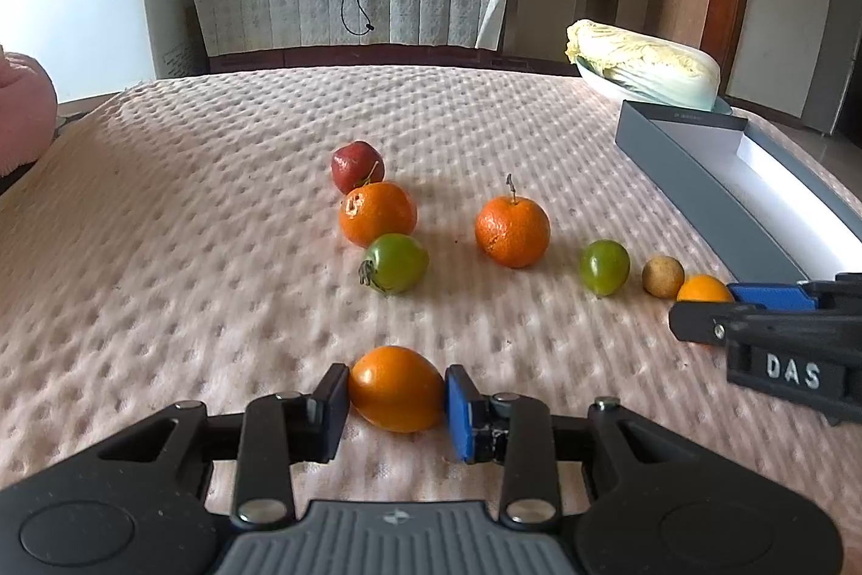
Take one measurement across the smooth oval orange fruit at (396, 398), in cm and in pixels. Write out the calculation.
True size ~ 2.9 cm
Opposite edges: (396, 346), (396, 433)
Apparent size = 433 - 346 = 87 px
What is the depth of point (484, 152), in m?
0.33
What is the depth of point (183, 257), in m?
0.24
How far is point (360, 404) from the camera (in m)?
0.14
